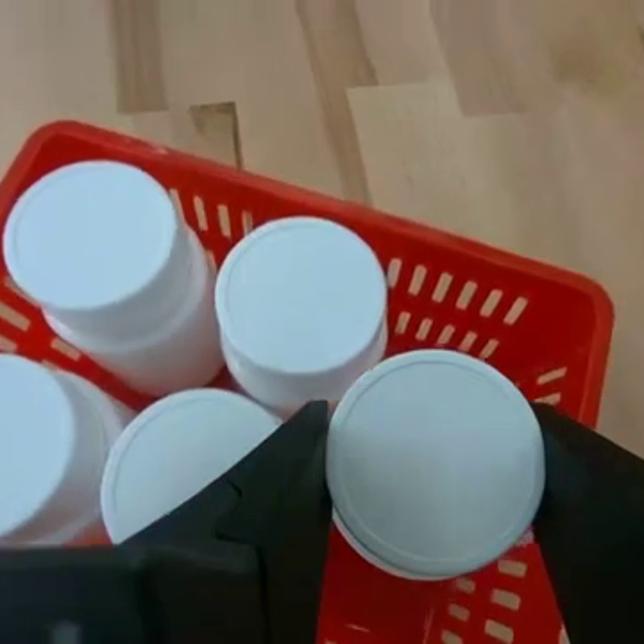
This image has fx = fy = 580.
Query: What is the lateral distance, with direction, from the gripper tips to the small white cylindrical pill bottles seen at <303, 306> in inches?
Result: Left by 1.0 inches
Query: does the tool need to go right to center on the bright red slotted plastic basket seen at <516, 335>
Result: Yes
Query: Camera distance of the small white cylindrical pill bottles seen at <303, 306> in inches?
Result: 4.7 inches
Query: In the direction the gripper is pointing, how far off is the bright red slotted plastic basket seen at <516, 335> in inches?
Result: 2.1 inches
